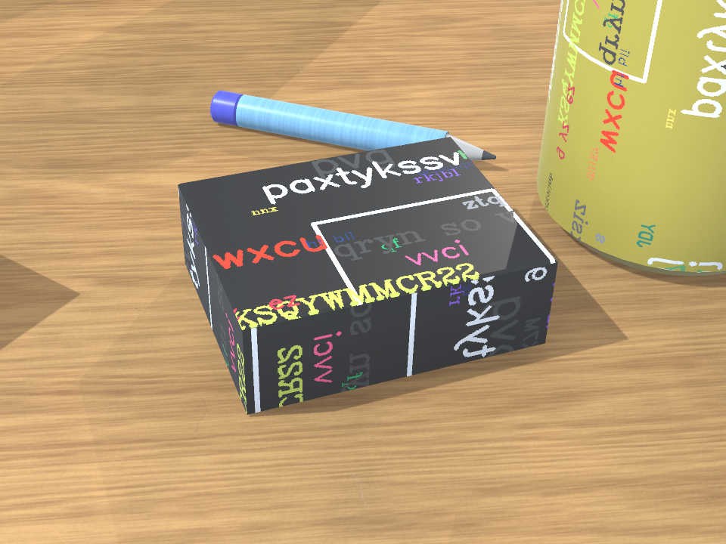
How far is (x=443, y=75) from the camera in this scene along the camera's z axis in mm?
436

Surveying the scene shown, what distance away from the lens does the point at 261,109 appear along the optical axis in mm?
390

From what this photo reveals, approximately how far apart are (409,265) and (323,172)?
0.050 m

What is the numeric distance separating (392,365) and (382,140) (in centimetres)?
11.4

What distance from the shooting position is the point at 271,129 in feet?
1.286

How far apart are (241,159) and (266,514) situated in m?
0.159

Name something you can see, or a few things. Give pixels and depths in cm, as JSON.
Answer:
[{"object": "marker", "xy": [325, 125], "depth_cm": 38.4}]

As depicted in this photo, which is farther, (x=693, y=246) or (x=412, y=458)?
(x=693, y=246)

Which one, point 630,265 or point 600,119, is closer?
point 600,119

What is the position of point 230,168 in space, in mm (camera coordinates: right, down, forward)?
(-45, -35, 377)

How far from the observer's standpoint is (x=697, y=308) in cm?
32.1

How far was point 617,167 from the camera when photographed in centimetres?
31.5

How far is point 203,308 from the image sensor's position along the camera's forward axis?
31.4 cm

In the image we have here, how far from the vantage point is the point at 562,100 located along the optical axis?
326 mm

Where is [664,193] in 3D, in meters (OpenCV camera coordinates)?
(0.085, -0.022, 0.311)

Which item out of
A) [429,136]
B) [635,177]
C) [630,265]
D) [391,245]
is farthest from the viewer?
[429,136]

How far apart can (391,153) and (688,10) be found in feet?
0.310

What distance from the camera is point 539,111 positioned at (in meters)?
0.414
